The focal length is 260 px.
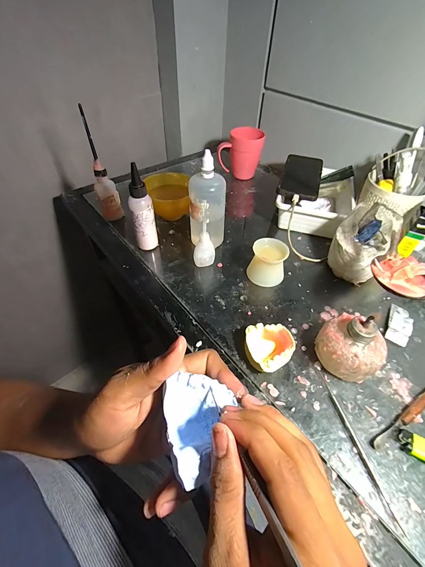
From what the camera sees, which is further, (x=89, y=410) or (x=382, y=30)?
(x=382, y=30)

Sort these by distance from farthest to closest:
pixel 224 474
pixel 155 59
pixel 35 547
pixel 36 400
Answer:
pixel 155 59 > pixel 36 400 > pixel 35 547 > pixel 224 474

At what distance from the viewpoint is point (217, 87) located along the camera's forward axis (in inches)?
27.20

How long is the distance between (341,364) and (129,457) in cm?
24.3

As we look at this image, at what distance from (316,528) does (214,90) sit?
2.782 ft

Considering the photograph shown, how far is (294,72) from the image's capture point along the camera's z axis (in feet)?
2.283

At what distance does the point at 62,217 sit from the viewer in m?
0.684

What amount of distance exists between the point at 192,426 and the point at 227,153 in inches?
27.82

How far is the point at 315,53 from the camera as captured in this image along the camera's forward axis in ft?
2.169

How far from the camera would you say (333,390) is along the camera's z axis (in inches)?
12.67

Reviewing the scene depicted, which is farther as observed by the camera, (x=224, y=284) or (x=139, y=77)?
(x=139, y=77)

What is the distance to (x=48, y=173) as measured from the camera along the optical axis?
23.71 inches

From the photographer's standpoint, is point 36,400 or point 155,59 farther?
point 155,59

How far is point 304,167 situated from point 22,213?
670 millimetres

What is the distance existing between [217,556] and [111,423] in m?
0.101

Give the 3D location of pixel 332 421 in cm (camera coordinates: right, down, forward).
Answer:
(13.6, 15.6, 29.9)

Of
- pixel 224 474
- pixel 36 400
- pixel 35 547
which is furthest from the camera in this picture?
pixel 36 400

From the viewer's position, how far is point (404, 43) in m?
0.637

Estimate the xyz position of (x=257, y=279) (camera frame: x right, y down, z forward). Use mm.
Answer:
(74, -7, 433)

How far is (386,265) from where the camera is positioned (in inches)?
12.74

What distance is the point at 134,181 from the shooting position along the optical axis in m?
0.391

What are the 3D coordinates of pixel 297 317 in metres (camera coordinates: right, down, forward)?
(0.126, 0.051, 0.392)

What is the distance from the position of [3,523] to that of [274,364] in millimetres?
264
